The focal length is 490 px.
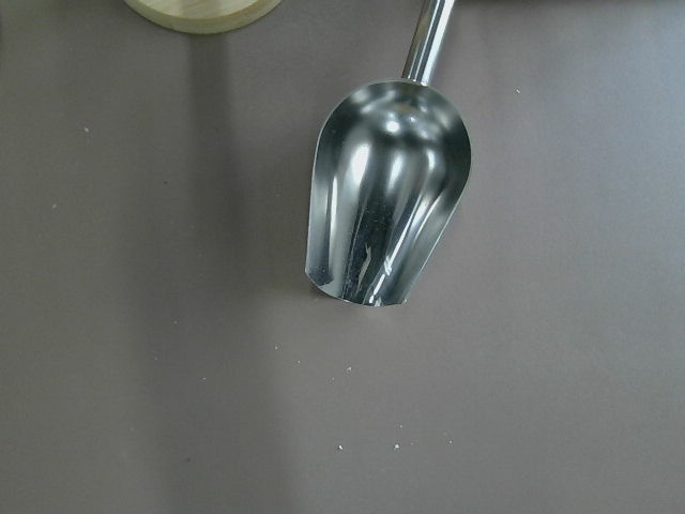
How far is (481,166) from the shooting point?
350 millimetres

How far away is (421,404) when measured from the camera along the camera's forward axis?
35.0 centimetres

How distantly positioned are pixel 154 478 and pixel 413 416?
18.7cm

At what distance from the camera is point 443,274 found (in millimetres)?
350

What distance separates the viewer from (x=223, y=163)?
346 mm

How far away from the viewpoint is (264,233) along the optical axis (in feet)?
1.14

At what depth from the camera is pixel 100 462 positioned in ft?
1.13

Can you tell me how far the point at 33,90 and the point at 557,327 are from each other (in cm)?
40.2

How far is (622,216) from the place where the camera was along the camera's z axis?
13.87 inches

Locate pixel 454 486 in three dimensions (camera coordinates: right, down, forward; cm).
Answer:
(7.8, 16.4, 35.1)

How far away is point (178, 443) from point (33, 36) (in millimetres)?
301

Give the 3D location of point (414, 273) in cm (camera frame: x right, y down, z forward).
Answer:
(4.8, 1.2, 33.3)

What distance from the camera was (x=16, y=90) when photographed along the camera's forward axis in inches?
13.45

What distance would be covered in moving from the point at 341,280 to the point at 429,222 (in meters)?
0.07

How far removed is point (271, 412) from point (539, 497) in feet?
0.66

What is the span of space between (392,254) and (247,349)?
0.397ft

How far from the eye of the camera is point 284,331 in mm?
348

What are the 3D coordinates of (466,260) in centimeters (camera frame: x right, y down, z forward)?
(8.6, 0.4, 35.0)
